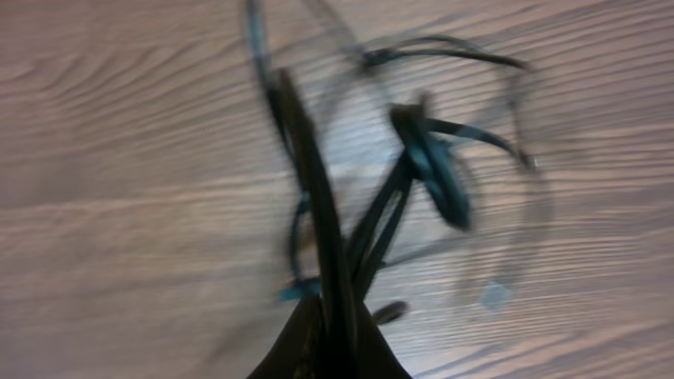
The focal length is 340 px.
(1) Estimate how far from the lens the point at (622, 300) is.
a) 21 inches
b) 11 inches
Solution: b)
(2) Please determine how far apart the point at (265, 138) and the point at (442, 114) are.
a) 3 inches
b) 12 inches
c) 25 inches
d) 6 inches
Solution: d)
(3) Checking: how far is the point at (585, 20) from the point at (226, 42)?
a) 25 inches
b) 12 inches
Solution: b)
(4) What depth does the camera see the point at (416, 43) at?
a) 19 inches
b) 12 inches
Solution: b)
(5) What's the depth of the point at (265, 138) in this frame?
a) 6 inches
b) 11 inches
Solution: b)
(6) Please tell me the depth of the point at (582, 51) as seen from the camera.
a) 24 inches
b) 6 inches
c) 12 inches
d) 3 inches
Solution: c)
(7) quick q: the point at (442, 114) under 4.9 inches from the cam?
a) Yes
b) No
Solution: b)
